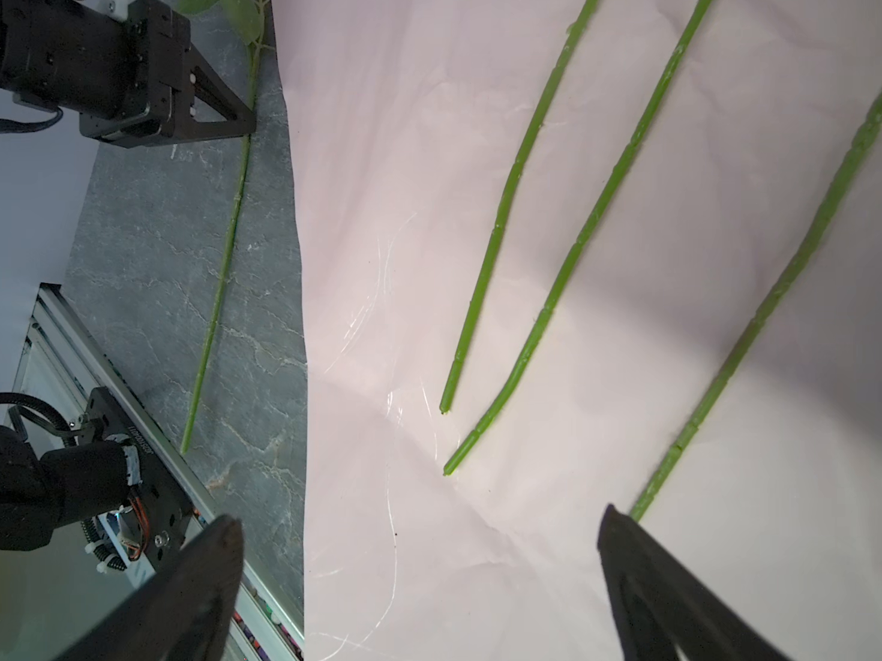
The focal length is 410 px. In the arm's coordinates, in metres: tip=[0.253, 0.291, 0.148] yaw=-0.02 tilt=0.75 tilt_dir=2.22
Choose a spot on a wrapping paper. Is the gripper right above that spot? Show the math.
Wrapping paper: pixel (820, 508)
Where the gripper would land: (544, 433)
Offset right in the image ≈ 0.104 m
Offset up in the image ≈ -0.018 m
Image right, in the arm's axes = (cos(yaw), sin(yaw)) = (cos(-0.02), sin(-0.02)) = (1.000, -0.020)
Image up, in the arm's axes = (-sin(yaw), cos(yaw)) = (0.020, 1.000)
Move = offset right · image right + offset up · image up = 0.104 · (1.000, -0.020) + (-0.018) · (0.020, 1.000) = (0.104, -0.020) m
Goal = tip + move = (0.253, 0.291) + (0.104, -0.020) = (0.357, 0.271) m
Length of the move = √(0.104² + (-0.020)²) = 0.106 m
Lined up (within 0.02 m)? 0.106 ≥ 0.02, so no
